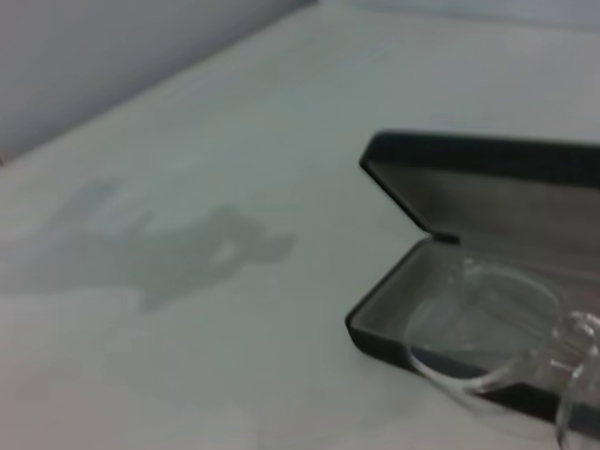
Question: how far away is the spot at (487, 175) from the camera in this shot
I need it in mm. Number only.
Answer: 252

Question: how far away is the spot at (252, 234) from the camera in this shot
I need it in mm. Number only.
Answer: 423

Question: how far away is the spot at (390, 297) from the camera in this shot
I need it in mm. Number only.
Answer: 314

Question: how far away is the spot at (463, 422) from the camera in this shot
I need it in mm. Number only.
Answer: 260

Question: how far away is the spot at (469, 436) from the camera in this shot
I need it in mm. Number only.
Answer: 254

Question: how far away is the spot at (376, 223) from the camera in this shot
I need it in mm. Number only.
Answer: 391

